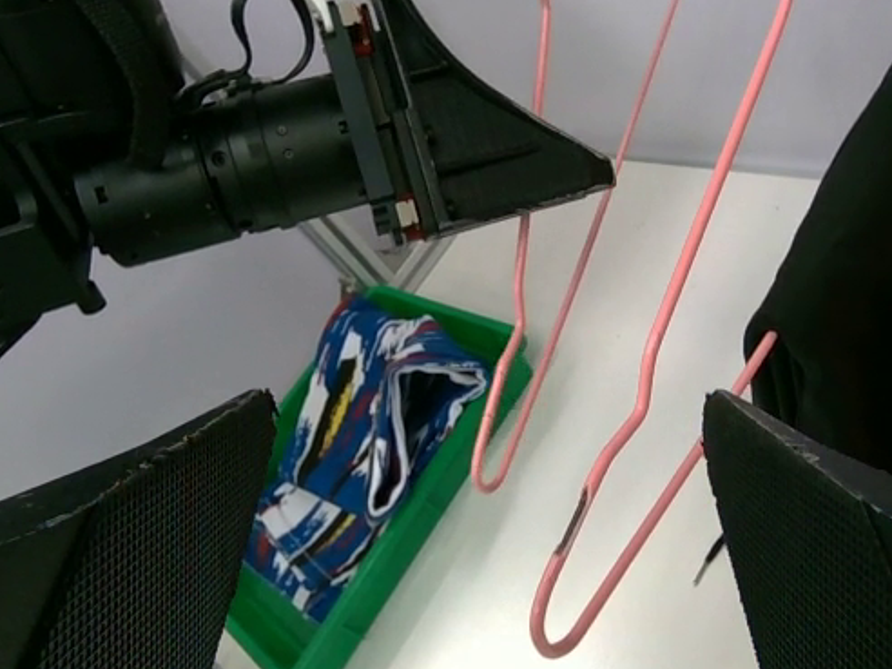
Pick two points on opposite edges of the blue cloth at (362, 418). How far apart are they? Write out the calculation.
True span ~ 30.7 cm
Opposite edges: (256, 569), (433, 319)
Span in the image = sqrt((433 - 256)**2 + (569 - 319)**2) = 306 px
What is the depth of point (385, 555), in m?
0.61
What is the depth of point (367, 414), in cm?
72.3
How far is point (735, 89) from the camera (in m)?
0.72
